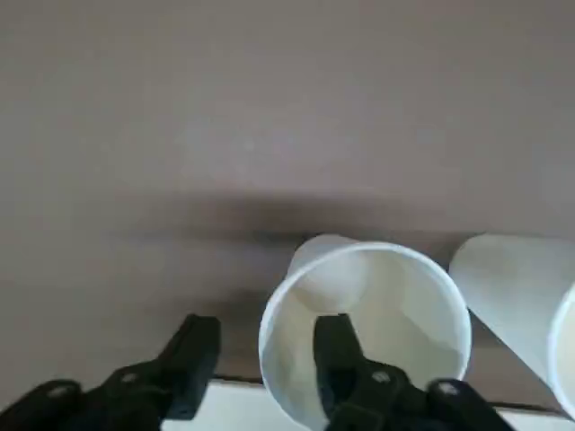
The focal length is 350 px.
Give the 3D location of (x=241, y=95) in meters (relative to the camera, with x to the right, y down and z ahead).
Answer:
(-0.032, -0.080, 0.225)

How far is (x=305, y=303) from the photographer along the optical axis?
22.7 centimetres

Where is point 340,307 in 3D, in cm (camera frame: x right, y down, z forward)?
(3.3, 5.8, 22.8)

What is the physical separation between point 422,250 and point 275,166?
0.115 metres

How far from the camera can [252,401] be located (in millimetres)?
239

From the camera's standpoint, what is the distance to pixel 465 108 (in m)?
0.229

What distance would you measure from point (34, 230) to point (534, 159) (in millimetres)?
338

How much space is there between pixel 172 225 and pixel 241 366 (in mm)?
108

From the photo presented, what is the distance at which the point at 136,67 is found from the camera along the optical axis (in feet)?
0.727

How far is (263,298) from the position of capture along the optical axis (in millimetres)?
236

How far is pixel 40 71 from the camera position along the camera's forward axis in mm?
220

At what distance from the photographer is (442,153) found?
231mm

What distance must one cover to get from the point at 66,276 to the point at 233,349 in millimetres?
122

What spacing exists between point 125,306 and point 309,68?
0.200 m

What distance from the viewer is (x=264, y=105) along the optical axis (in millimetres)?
226

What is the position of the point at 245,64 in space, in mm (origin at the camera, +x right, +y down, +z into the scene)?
(-29, -100, 223)

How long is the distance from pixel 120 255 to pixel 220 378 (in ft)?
0.357

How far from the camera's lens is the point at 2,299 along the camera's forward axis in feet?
0.761

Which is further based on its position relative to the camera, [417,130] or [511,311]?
[417,130]

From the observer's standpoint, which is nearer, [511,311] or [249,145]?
[511,311]

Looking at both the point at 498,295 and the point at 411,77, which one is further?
the point at 411,77
